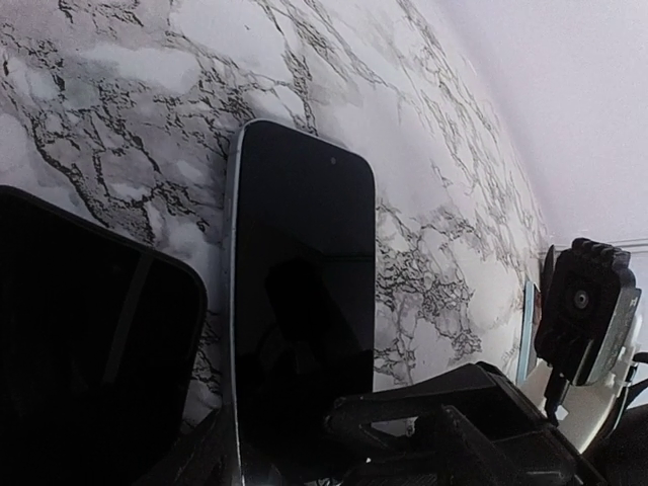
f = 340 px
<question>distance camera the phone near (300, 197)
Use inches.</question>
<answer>about 4.8 inches</answer>
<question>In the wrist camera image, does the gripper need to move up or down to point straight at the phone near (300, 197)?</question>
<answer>up</answer>
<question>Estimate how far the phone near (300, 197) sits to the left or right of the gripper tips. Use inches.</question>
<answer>left by 0.5 inches</answer>
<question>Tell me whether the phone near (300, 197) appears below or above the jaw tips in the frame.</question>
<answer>above</answer>
